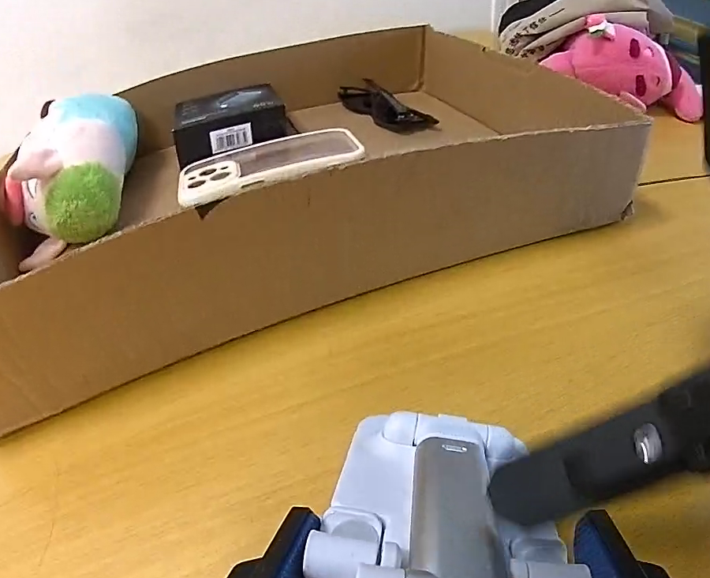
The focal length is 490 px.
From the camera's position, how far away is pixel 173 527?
0.557 feet

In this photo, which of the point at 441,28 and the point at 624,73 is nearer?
the point at 624,73

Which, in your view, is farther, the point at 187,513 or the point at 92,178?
the point at 92,178

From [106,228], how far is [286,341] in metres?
0.192

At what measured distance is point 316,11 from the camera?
89.9cm

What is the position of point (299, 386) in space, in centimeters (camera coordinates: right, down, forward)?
(-2.6, 4.3, 21.5)

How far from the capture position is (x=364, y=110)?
48.8cm

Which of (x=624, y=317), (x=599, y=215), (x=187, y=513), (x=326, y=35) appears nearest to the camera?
(x=187, y=513)

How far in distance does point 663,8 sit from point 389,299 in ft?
2.432

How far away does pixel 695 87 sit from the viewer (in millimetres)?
532

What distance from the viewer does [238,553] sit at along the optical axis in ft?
0.523

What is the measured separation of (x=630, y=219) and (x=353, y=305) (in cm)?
21.3

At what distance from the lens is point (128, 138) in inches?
14.62

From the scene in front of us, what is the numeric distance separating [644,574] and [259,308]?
204mm

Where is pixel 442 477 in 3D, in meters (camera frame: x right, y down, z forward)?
(0.021, 0.046, 0.110)

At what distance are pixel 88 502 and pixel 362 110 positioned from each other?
0.434 meters

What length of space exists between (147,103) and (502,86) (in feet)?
1.141

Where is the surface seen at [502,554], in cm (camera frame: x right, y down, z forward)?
(3.1, 5.8, 9.1)

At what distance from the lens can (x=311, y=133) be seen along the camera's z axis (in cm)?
42.1

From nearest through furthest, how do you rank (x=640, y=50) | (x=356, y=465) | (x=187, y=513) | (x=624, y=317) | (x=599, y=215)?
(x=356, y=465) → (x=187, y=513) → (x=624, y=317) → (x=599, y=215) → (x=640, y=50)

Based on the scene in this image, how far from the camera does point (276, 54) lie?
474 millimetres

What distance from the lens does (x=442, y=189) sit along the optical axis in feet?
0.780

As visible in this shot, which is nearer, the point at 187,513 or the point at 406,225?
the point at 187,513
